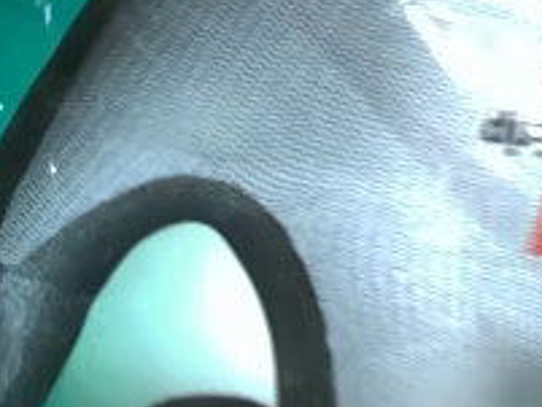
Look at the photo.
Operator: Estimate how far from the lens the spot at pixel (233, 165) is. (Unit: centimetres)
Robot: 9.8 cm, roughly.
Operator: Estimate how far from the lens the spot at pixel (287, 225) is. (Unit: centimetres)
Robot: 9.8 cm, roughly.
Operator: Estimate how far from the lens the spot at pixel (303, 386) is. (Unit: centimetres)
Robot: 9.9 cm, roughly.
